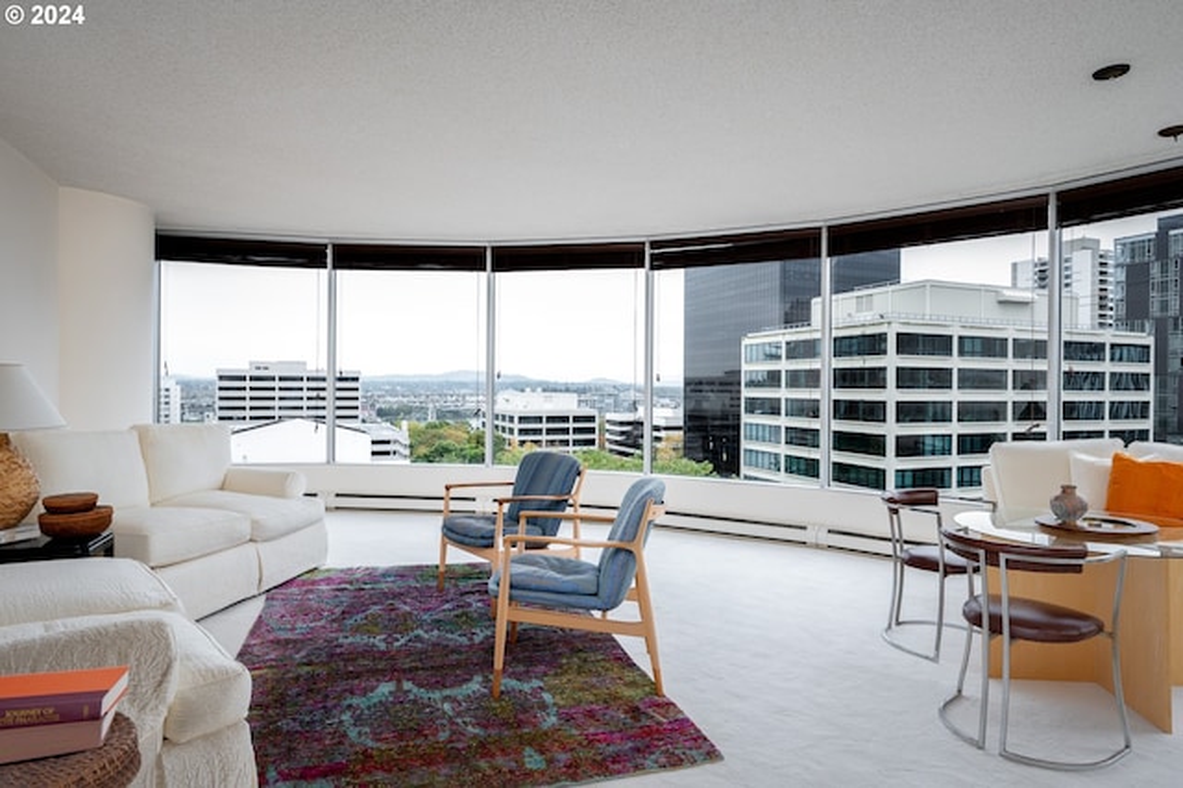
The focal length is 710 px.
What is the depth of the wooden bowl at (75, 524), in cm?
340.2
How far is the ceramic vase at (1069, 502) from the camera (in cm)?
308.4
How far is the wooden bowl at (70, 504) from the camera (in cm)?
349.4
